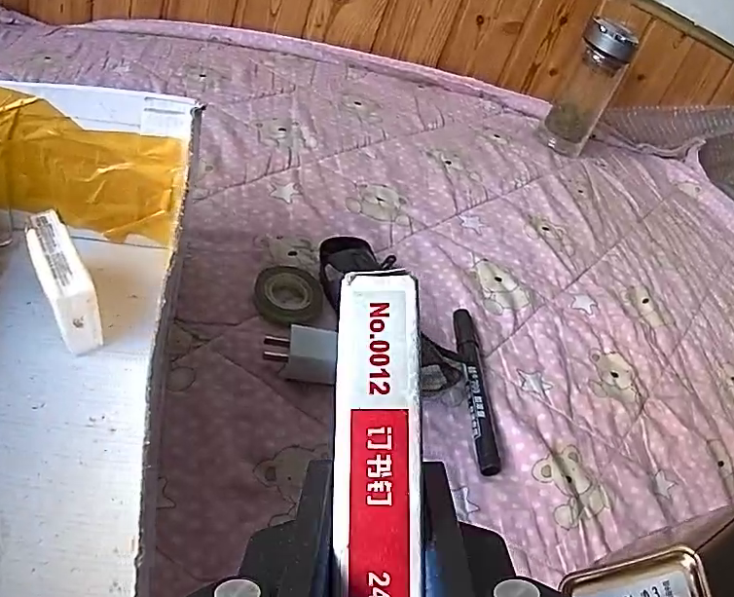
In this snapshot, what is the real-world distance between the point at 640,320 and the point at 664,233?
8.62 inches

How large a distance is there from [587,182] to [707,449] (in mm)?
394

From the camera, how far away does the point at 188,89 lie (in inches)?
23.00

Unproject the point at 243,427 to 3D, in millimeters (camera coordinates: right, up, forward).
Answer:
(-70, -73, 331)

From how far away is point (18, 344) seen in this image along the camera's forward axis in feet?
1.044

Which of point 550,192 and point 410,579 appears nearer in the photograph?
point 410,579

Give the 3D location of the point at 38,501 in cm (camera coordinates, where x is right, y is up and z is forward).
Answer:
(-16.8, -10.2, 26.0)

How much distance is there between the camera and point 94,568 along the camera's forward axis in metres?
0.247

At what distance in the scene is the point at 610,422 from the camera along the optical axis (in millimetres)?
419

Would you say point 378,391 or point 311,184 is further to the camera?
point 311,184

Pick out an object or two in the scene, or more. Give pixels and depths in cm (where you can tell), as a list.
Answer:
- glass jar [587, 86]
- open cardboard box [25, 410]: 29.3 cm
- white packet [65, 291]: 29.3 cm
- tape roll [289, 291]: 41.1 cm
- white charger [311, 354]: 35.9 cm
- black marker [476, 390]: 39.0 cm

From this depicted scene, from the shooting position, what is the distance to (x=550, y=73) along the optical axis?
2.574ft

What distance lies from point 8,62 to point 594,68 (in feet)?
2.272

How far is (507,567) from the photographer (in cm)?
8.7

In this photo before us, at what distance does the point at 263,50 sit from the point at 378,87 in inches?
5.99

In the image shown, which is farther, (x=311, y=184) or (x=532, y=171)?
(x=532, y=171)

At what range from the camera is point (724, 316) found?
0.588 m

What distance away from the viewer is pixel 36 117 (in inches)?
12.70
